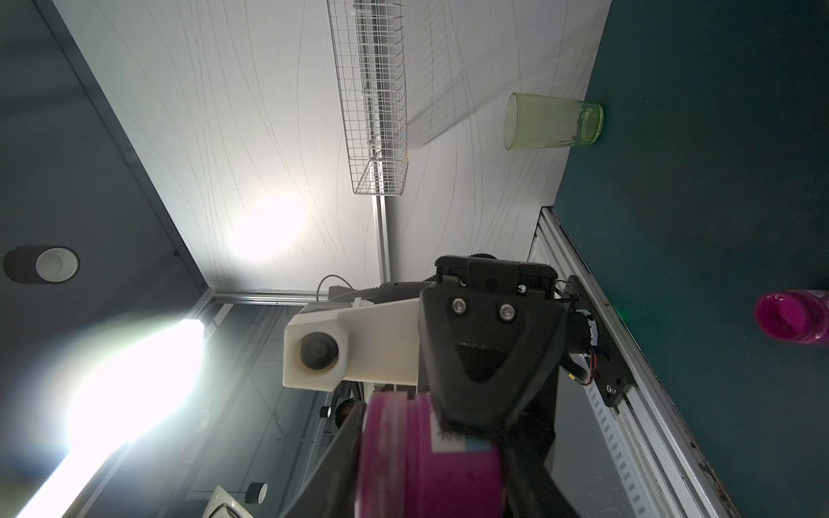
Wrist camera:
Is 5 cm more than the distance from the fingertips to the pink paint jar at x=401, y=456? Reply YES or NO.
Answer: YES.
